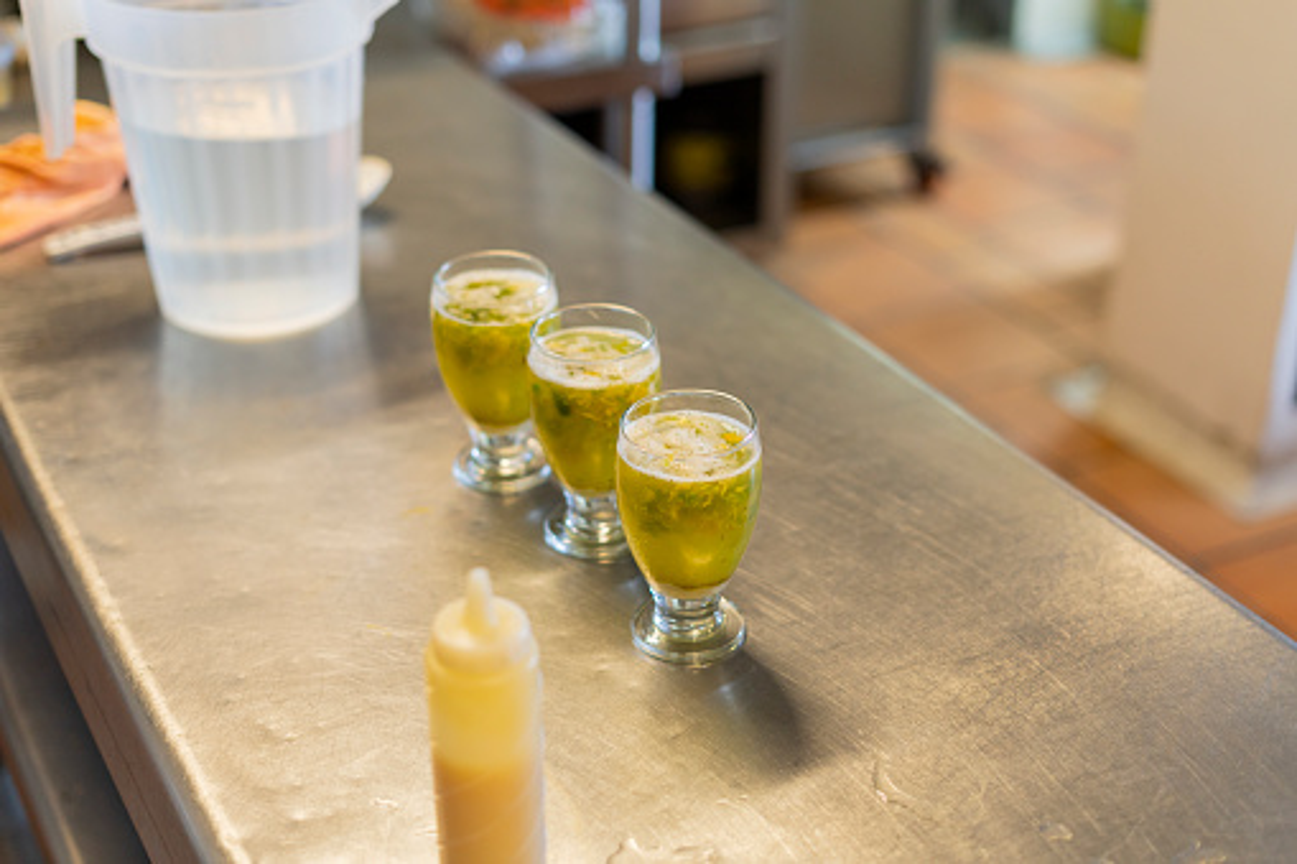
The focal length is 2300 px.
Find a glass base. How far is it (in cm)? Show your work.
Pixel: (689, 630)
Edge pixels: (630, 628), (745, 630)
Size in pixels = √((745 - 630)² + (630 - 628)²) = 115 px
Real size ≈ 6.5 cm
Distance = focal length × real size / size in pixels = 2300 × 6.5 / 115 = 130.0 cm
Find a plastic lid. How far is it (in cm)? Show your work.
Pixel: (482, 630)
Edge pixels: (434, 620), (533, 640)
Size in pixels = √((533 - 434)² + (640 - 620)²) = 101 px
Real size ≈ 4.6 cm
Distance = focal length × real size / size in pixels = 2300 × 4.6 / 101 = 104.8 cm
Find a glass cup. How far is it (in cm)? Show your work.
Pixel: (689, 518)
Edge pixels: (686, 663), (689, 391)
Size in pixels = √((689 - 686)² + (663 - 391)²) = 272 px
Real size ≈ 14.9 cm
Distance = focal length × real size / size in pixels = 2300 × 14.9 / 272 = 126.0 cm
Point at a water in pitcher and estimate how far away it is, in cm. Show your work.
Pixel: (248, 228)
Edge pixels: (133, 192), (358, 261)
Size in pixels = √((358 - 133)² + (261 - 192)²) = 235 px
Real size ≈ 16.5 cm
Distance = focal length × real size / size in pixels = 2300 × 16.5 / 235 = 161.5 cm
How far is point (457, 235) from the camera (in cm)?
182.3
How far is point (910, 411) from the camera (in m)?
1.532
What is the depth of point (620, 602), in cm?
133.4
